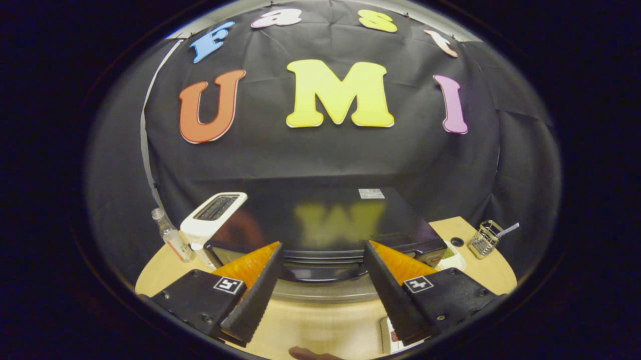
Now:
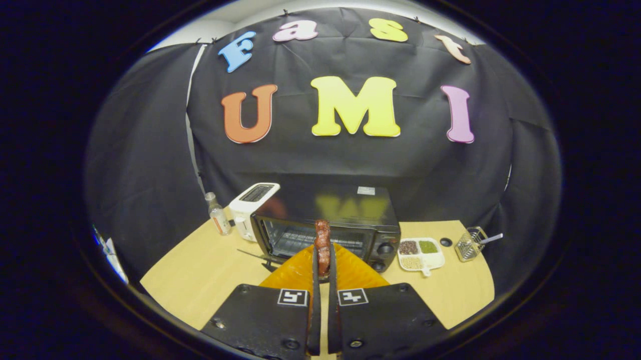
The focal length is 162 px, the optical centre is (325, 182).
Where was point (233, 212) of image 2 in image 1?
[187, 236]
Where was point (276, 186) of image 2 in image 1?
[242, 196]
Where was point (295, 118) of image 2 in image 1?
[266, 107]
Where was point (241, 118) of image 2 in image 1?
[199, 112]
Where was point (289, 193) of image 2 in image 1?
[262, 204]
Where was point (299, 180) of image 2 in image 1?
[273, 187]
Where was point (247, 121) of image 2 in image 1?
[206, 114]
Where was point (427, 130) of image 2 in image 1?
[422, 120]
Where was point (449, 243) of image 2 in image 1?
[461, 242]
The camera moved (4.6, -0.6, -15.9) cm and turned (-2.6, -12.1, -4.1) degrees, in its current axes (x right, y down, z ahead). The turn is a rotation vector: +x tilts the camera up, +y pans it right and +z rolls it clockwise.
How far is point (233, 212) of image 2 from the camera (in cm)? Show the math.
In image 1: (187, 236)
Lens distortion: too large to triangulate
Depth by eye ≈ 44.7 cm
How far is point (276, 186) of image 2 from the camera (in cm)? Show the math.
In image 1: (242, 196)
Lens distortion: too large to triangulate
Depth by eye ≈ 60.9 cm
